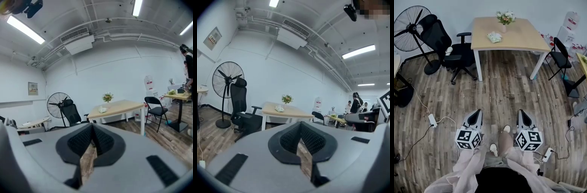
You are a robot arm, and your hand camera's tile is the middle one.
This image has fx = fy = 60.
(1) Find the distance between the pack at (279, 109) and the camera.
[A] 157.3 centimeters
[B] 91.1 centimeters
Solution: B
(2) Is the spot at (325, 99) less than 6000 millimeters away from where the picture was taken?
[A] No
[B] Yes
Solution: B
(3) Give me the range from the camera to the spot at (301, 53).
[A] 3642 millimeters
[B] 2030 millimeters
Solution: B
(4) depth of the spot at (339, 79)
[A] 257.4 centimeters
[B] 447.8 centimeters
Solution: A
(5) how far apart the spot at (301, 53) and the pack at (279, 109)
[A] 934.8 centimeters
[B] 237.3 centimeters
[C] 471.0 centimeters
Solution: B
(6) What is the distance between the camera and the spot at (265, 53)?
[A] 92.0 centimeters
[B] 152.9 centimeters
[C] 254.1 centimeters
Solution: B
